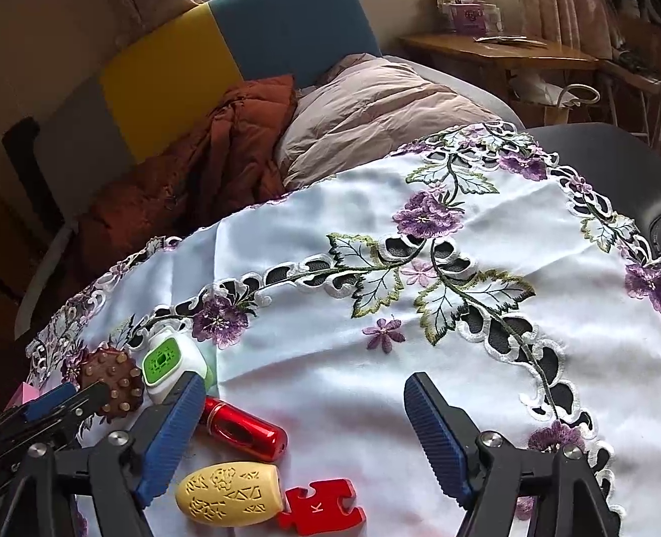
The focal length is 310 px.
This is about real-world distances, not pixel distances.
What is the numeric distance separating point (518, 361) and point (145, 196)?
0.72 m

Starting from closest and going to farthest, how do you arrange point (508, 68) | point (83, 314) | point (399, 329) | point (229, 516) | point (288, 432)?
point (229, 516), point (288, 432), point (399, 329), point (83, 314), point (508, 68)

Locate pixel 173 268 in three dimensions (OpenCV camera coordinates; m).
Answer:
(-0.181, -0.002, 0.325)

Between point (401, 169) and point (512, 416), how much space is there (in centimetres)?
26.8

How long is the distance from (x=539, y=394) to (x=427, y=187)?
0.22m

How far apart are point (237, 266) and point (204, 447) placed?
0.17 meters

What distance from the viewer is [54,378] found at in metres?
0.26

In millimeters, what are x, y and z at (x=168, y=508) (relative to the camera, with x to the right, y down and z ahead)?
(-113, 171, 148)

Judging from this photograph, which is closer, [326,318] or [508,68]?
[326,318]

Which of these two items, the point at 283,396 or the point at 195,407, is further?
the point at 283,396

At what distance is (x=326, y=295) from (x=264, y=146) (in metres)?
0.38

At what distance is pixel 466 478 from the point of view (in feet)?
0.20

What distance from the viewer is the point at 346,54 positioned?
0.67 meters

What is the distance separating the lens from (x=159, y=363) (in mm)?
192

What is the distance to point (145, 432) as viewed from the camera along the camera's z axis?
0.07 meters

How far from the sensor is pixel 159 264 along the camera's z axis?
336 mm

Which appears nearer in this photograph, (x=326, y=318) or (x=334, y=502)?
(x=334, y=502)

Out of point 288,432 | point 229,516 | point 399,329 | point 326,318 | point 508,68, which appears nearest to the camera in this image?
point 229,516

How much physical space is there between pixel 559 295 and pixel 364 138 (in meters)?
0.34

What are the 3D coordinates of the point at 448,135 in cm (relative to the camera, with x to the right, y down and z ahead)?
(16.0, -17.8, 36.7)

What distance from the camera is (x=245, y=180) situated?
508mm

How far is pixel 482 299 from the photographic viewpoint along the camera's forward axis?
205 millimetres

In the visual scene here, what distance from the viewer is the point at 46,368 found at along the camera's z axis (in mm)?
285
